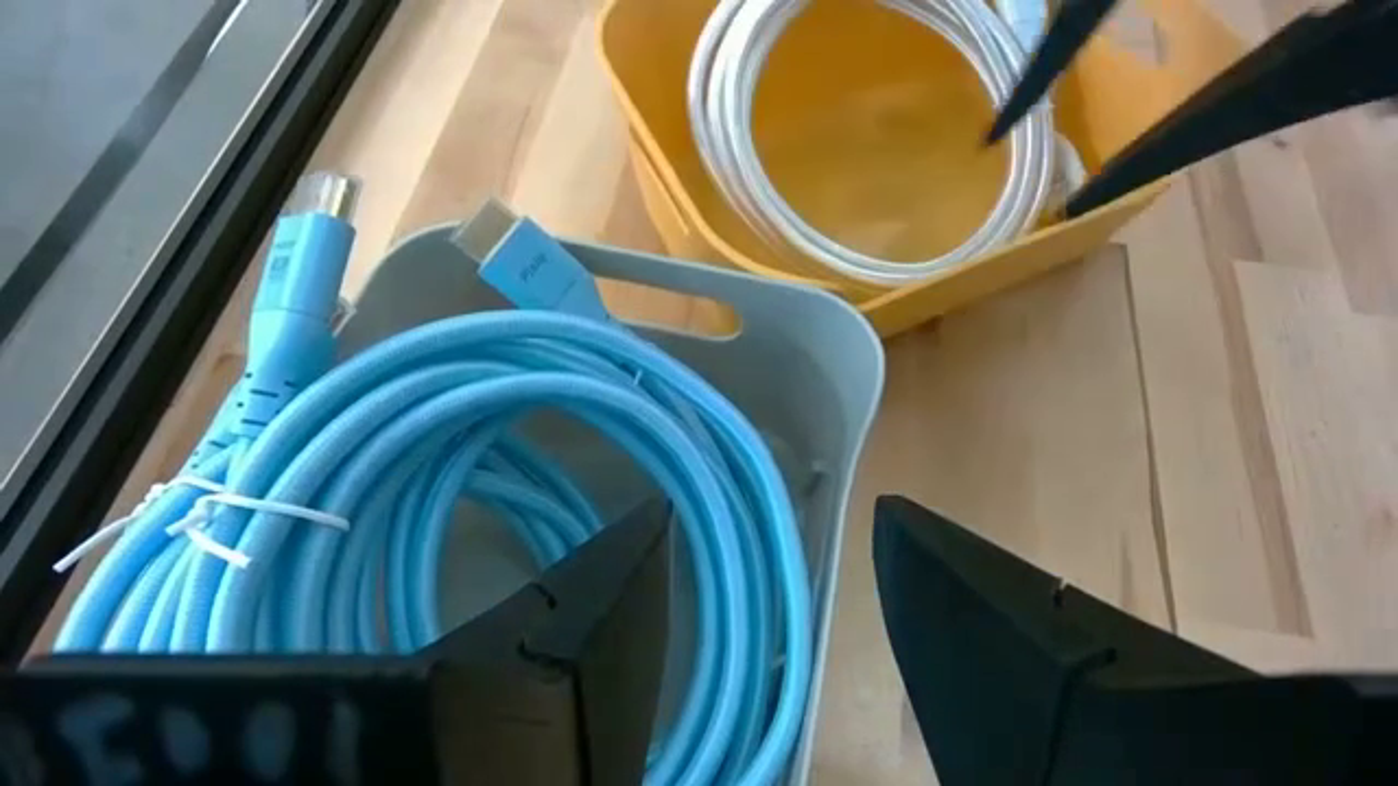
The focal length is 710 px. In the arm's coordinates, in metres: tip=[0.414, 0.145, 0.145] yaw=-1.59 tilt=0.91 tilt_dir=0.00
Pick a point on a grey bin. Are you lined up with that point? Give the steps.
Grey bin: at (842, 437)
Where the gripper would land if lowered vertically: (754, 647)
Gap right in the image ~ 0.026 m
Gap up in the image ~ 0.054 m
Image right, in the arm's axes = (cos(yaw), sin(yaw)) = (cos(-1.59), sin(-1.59)) = (-0.019, -1.000)
Image up, in the arm's axes = (-sin(yaw), cos(yaw)) = (1.000, -0.019)
Move = gap right * image right + gap up * image up = 0.026 * (-0.019, -1.000) + 0.054 * (1.000, -0.019) = (0.054, -0.027) m
Goal = tip + move = (0.414, 0.145) + (0.054, -0.027) = (0.468, 0.118) m
Length of the move = sqrt(0.054**2 + (-0.027)**2) = 0.060 m
Lined up (within 0.02 m)? 0.060 >= 0.02, so no
